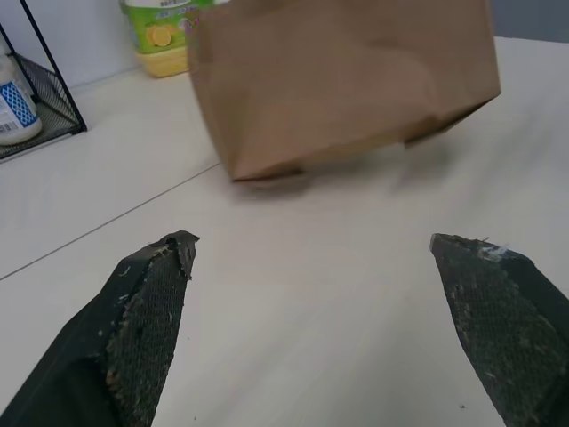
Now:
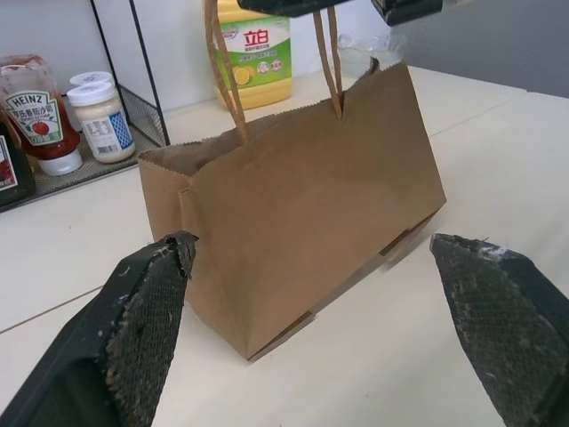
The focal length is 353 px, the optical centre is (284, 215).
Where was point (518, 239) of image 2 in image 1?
[461, 178]
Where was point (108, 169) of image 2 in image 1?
[7, 152]
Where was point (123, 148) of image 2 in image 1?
[24, 125]
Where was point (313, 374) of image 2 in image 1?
[237, 352]
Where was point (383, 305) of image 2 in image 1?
[318, 265]
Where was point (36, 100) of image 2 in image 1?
out of view
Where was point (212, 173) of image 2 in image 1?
moved
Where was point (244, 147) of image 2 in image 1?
moved
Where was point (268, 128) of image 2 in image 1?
moved
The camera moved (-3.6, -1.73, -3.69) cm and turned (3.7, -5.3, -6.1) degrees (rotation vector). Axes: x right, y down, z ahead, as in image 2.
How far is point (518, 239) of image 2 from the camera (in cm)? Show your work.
In image 1: (461, 178)
Lens distortion: small
Corrected for the turn = (461, 178) rotated by (-3.7, 5.3, 6.1) degrees = (505, 221)
Parallax in y = 221 - 239 = -18 px
Pixels from centre = 221 - 215 = 6 px
Depth = (focal length * move down - pixels from centre * move ahead) / parallax = (353 * (-1.73) - 6 * (-3.69)) / (-18) = (-610.69 - (-22.14)) / (-18) = -588.55 / (-18) = 32.7 cm
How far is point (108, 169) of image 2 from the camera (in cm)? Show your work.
In image 1: (7, 152)
Lens distortion: too large to triangulate
Depth by eye: about 48.8 cm
